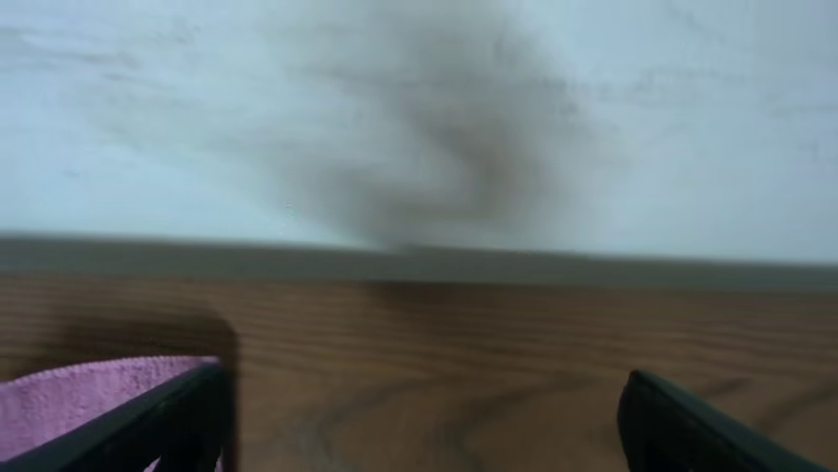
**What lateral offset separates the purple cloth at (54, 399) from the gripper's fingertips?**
left 18.5 centimetres

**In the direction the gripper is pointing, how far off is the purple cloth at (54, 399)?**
approximately 8.3 centimetres

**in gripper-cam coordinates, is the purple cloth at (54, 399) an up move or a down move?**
down

